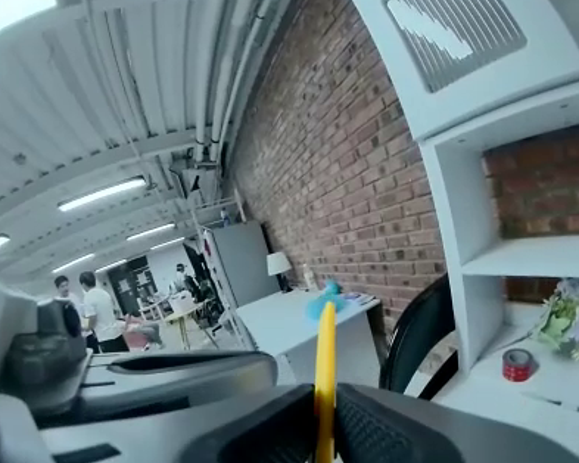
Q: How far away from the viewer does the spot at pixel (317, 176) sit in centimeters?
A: 128
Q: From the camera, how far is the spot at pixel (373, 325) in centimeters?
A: 110
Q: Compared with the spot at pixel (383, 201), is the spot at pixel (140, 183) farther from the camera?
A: yes
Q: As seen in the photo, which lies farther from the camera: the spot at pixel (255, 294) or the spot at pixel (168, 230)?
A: spot at pixel (168, 230)
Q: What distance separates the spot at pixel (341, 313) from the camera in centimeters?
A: 100
